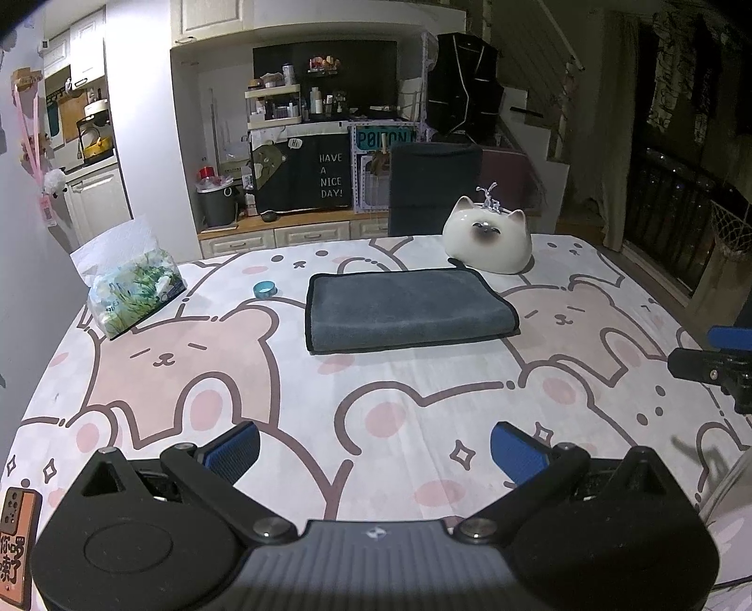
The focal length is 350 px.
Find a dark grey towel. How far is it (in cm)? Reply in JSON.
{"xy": [406, 309], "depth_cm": 50.0}
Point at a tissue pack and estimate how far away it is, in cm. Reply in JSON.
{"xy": [131, 286], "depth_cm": 47.8}
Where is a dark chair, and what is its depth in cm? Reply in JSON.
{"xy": [434, 187], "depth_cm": 123.1}
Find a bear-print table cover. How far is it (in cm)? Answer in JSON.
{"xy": [376, 409], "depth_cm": 38.4}
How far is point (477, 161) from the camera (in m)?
1.201
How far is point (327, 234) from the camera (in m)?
2.127
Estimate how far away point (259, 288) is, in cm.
55.1
